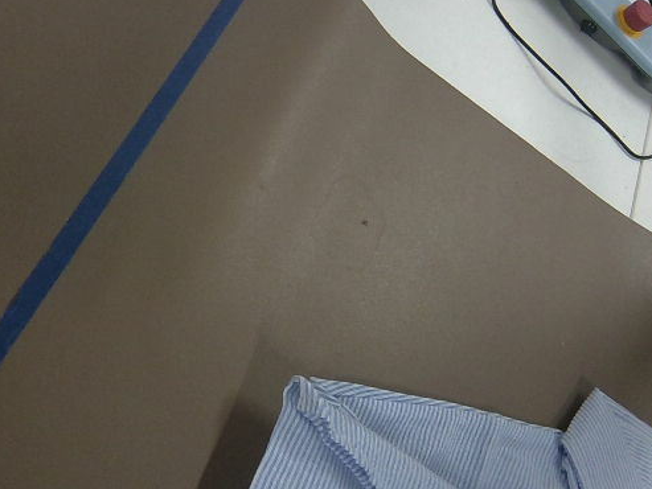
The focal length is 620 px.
- Estimate how far pixel <189, 356> lies from pixel <450, 19> in the physical scene.
- About 41.6 cm
- What's the depth to pixel <117, 132>?
- About 27.5 cm
- Seen from the camera, which is farther off, pixel <450, 19> or pixel <189, 356>?
- Pixel <450, 19>
- What is the depth value of pixel <431, 431>?
- About 31.5 cm
- What's the straight distance from pixel <117, 132> over to pixel <42, 379>?
- About 11.2 cm
- Is the distance from the camera to pixel <344, 97> smaller than the distance from the camera to pixel <42, 379>? Reply YES or NO.
- NO
